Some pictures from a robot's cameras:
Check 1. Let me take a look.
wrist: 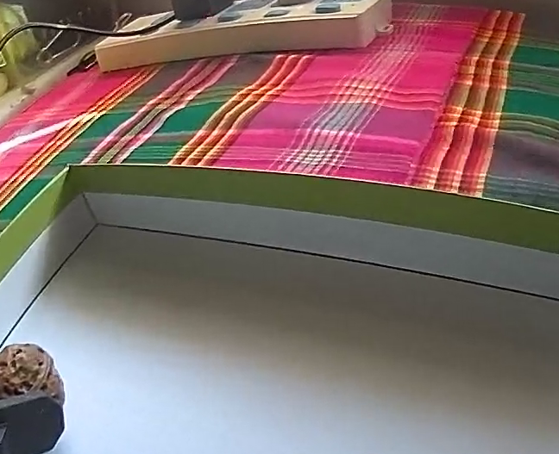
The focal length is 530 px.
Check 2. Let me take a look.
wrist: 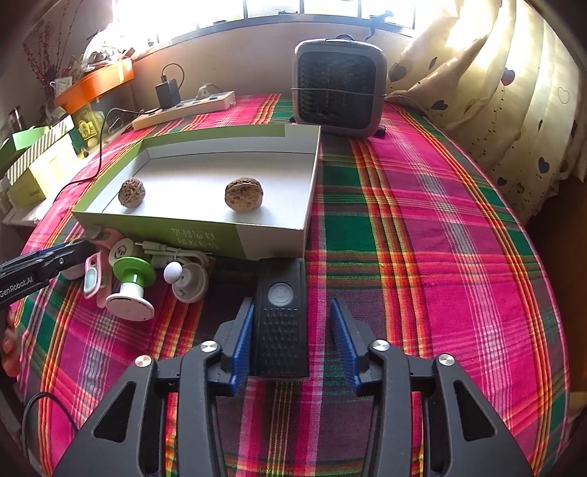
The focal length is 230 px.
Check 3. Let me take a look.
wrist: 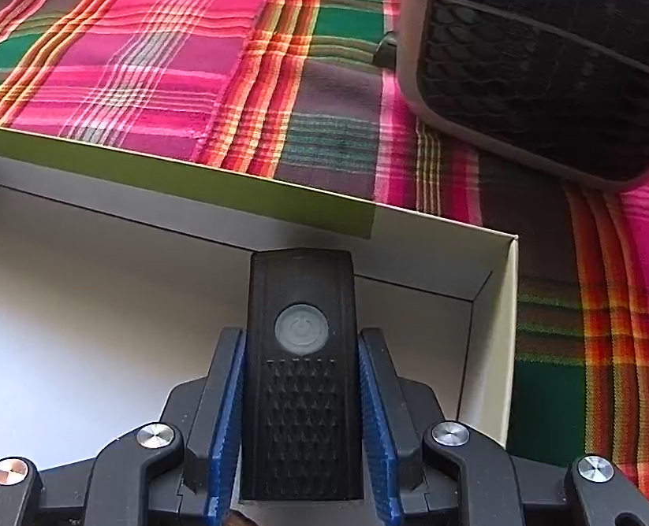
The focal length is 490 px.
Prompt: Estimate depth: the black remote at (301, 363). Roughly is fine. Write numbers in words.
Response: One hundred ten millimetres.

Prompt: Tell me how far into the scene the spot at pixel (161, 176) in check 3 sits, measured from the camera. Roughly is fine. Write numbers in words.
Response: One hundred thirty millimetres.

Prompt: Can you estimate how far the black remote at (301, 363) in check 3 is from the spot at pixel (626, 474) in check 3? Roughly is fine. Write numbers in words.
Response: One hundred six millimetres.

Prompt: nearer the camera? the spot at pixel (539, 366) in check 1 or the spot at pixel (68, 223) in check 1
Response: The spot at pixel (539, 366) in check 1.

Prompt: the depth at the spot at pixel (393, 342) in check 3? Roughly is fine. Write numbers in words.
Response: One hundred thirty-six millimetres.

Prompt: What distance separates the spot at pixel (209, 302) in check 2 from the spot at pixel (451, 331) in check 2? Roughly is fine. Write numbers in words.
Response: One hundred fifty-four millimetres.

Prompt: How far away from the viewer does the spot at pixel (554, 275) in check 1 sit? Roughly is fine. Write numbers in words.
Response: One hundred forty-two millimetres.

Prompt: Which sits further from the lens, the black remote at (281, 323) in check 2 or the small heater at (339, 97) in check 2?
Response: The small heater.

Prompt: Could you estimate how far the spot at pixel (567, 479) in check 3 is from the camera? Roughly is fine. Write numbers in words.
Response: Seventy millimetres.

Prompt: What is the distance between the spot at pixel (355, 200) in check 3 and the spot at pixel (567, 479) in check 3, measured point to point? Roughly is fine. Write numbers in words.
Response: Eighty millimetres.

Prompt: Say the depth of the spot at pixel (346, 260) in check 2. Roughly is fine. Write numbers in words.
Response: One hundred forty-six millimetres.

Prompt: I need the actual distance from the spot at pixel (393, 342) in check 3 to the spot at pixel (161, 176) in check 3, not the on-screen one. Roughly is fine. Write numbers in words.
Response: Eighty-one millimetres.

